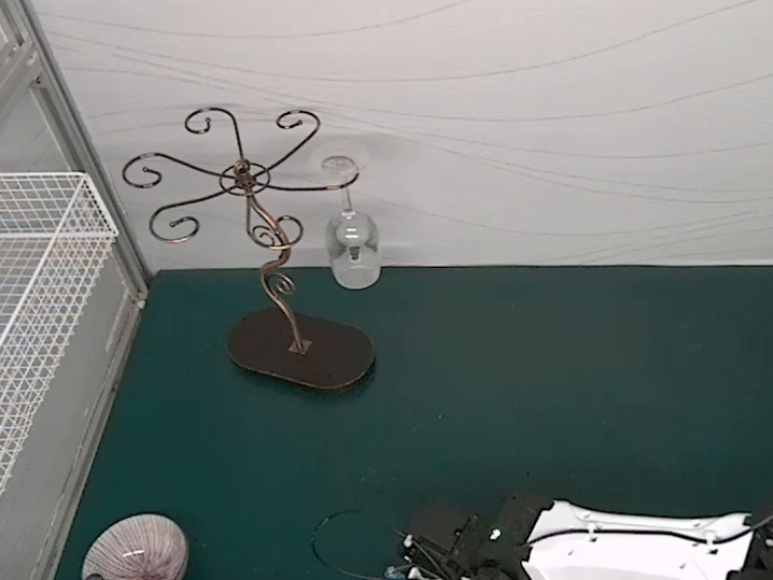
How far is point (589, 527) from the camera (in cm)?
60.6
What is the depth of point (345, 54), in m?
0.99
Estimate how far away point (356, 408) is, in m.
1.09
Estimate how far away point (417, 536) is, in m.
0.70
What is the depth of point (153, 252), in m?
1.24
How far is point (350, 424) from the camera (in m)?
1.07
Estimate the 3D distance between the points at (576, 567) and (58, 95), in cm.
87.8
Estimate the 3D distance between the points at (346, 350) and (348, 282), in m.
0.13
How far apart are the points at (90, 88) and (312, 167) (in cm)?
36.3
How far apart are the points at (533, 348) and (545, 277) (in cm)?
14.6
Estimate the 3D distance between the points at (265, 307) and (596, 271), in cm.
51.2
